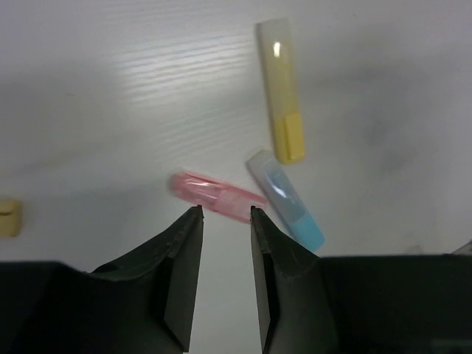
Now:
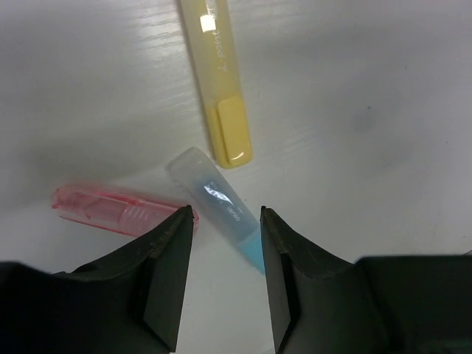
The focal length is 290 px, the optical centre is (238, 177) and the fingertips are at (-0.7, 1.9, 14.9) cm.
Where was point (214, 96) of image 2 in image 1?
[283, 113]
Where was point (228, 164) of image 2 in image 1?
[289, 161]
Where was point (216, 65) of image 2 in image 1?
[284, 90]
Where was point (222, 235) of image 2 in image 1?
[281, 216]
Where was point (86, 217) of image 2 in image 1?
[193, 198]
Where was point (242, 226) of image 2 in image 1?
[295, 210]
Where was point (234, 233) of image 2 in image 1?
[289, 215]
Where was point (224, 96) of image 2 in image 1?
[289, 111]
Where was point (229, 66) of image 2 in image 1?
[293, 92]
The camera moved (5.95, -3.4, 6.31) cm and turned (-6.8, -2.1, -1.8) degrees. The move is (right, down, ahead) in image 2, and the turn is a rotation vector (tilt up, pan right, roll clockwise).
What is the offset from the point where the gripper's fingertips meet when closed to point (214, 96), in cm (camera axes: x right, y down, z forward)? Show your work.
Same point in image 1: (283, 113)
Lens distortion: small
With the camera's turn undone = (283, 113) rotated by (6.8, 2.1, 1.8) degrees = (298, 77)
Disparity in x = 298 - 214 = 84 px
Pixels from centre = 298 - 238 = 60 px
Depth = (focal length * move right - pixels from centre * move ahead) / disparity = (290 * 5.95 - 60 * 6.31) / 84 = (1725.5 - 378.6) / 84 = 1346.9 / 84 = 16.0 cm
Right of the camera = (x - centre x) * depth / focal length = (214 - 238) * 16.0 / 290 = -1.3 cm
Down from the camera = (y - centre y) * depth / focal length = (96 - 177) * 16.0 / 290 = -4.5 cm
From the fingertips = (right, down, depth) - fingertips = (-1.3, -4.5, 16.0) - (-0.7, 1.9, 14.9) = (-0.6, -6.4, 1.1) cm
Is that point where the fingertips would close? no
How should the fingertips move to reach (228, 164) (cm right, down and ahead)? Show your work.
Same point in image 1: (289, 161)
Lens distortion: small
With the camera's turn undone = (289, 161) rotated by (6.8, 2.1, 1.8) degrees = (302, 128)
Disparity in x = 302 - 228 = 74 px
Pixels from centre = 302 - 238 = 64 px
Depth = (focal length * move right - pixels from centre * move ahead) / disparity = (290 * 5.95 - 64 * 6.31) / 74 = (1725.5 - 403.84) / 74 = 1321.66 / 74 = 17.9 cm
Right of the camera = (x - centre x) * depth / focal length = (228 - 238) * 17.9 / 290 = -0.6 cm
Down from the camera = (y - centre y) * depth / focal length = (164 - 177) * 17.9 / 290 = -0.8 cm
From the fingertips = (right, down, depth) - fingertips = (-0.6, -0.8, 17.9) - (-0.7, 1.9, 14.9) = (0.1, -2.7, 3.0) cm
Is that point where the fingertips would close? no
